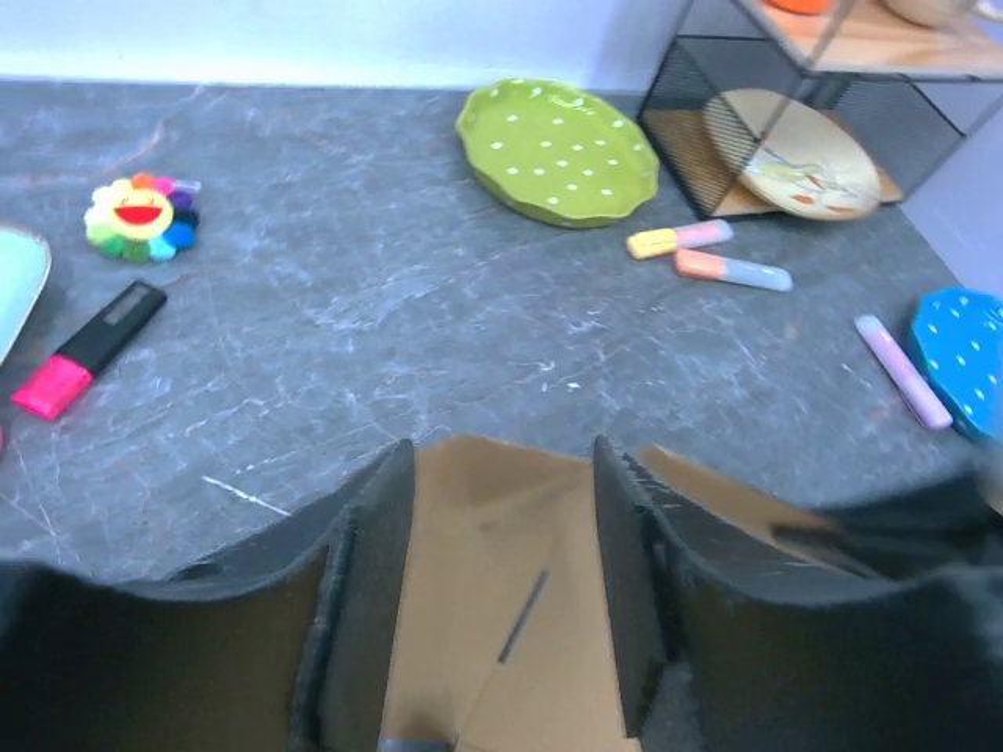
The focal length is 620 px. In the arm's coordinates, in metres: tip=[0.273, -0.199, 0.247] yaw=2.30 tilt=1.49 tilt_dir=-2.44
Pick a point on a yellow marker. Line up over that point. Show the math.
Yellow marker: pixel (649, 243)
Spot straight below the gripper: (397, 647)
Offset right in the image ≈ 0.186 m
Offset up in the image ≈ 0.336 m
Image right, in the arm's axes = (cos(yaw), sin(yaw)) = (cos(2.30), sin(2.30)) = (-0.666, 0.746)
Image up, in the arm's axes = (-sin(yaw), cos(yaw)) = (-0.746, -0.666)
Move = offset right × image right + offset up × image up = 0.186 × (-0.666, 0.746) + 0.336 × (-0.746, -0.666) = (-0.375, -0.085) m
Target = tip + move = (0.273, -0.199) + (-0.375, -0.085) = (-0.102, -0.284) m
Length of the move = √((-0.375)² + (-0.085)²) = 0.385 m
Lined up already (within 0.02 m)? 0.385 ≥ 0.02, so no
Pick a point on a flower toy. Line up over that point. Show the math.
Flower toy: pixel (141, 220)
Spot straight below the gripper: (397, 647)
Offset right in the image ≈ -0.204 m
Offset up in the image ≈ 0.261 m
Image right, in the arm's axes = (cos(yaw), sin(yaw)) = (cos(2.30), sin(2.30)) = (-0.666, 0.746)
Image up, in the arm's axes = (-sin(yaw), cos(yaw)) = (-0.746, -0.666)
Move = offset right × image right + offset up × image up = -0.204 × (-0.666, 0.746) + 0.261 × (-0.746, -0.666) = (-0.059, -0.326) m
Target = tip + move = (0.273, -0.199) + (-0.059, -0.326) = (0.214, -0.525) m
Length of the move = √((-0.059)² + (-0.326)²) = 0.331 m
Lined up already (within 0.02 m)? 0.331 ≥ 0.02, so no
